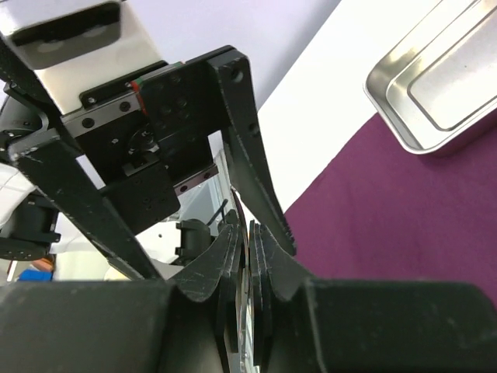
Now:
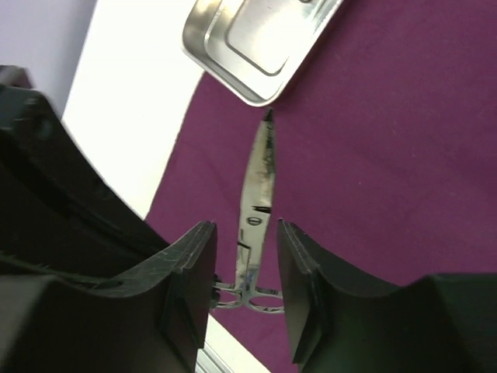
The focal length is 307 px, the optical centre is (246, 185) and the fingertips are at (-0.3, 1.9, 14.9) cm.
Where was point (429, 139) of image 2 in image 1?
out of view
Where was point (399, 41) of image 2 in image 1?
out of view
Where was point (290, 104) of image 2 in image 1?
[452, 163]
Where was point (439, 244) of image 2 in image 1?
out of view
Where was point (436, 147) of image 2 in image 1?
out of view
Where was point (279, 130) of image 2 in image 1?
[428, 184]
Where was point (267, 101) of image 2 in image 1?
[425, 150]
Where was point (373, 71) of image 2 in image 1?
out of view
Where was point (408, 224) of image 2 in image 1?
out of view
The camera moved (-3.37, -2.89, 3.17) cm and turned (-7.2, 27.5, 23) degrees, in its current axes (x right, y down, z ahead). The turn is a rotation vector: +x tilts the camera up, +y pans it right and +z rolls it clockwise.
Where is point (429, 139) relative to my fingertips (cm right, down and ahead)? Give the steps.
Match in image 1: out of view, so can't triangulate
Depth by eye ≈ 29.6 cm
Right of the camera ≈ 17.8 cm
Down from the camera ≈ -4.5 cm
Offset = (right, down, depth) - fingertips = (17.8, -4.5, 29.6) - (-0.3, 1.9, 14.9) = (18.1, -6.4, 14.7) cm
Would the fingertips close on that exact spot? no
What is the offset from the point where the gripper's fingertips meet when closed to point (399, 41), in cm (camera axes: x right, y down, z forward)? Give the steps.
Match in image 1: out of view, so can't triangulate
Depth by eye ≈ 29.8 cm
Right of the camera ≈ 15.0 cm
Down from the camera ≈ -14.2 cm
Offset = (right, down, depth) - fingertips = (15.0, -14.2, 29.8) - (-0.3, 1.9, 14.9) = (15.3, -16.1, 14.9) cm
Would the fingertips close on that exact spot? no
